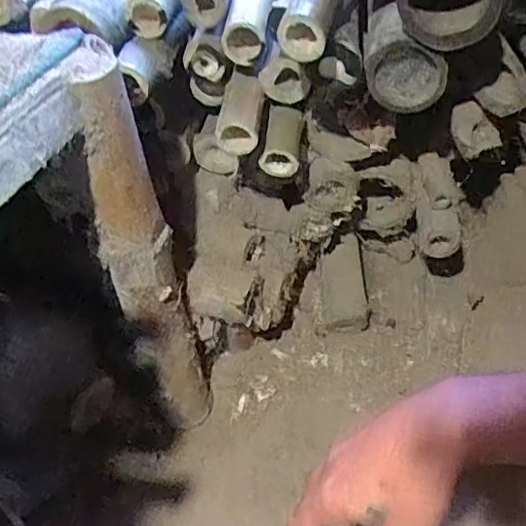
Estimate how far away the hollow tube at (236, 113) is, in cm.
65.0
